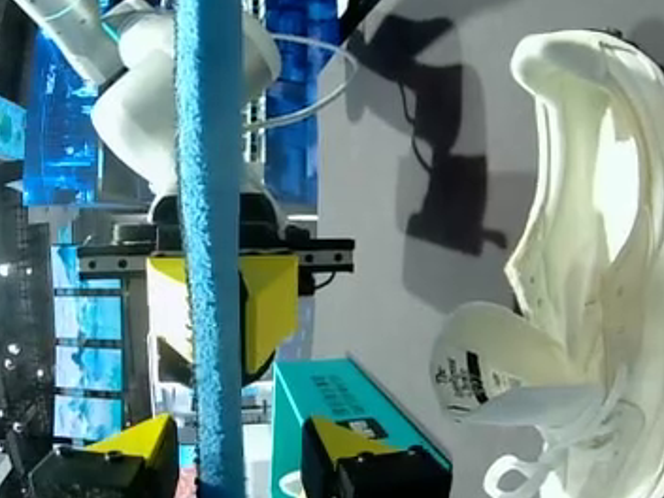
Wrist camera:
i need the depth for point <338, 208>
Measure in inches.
31.6
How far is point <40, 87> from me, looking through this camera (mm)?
1829
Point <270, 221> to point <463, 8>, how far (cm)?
34.2
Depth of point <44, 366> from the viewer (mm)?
5065
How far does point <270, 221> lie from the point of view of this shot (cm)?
20.4
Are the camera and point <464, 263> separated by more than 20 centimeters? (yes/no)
yes
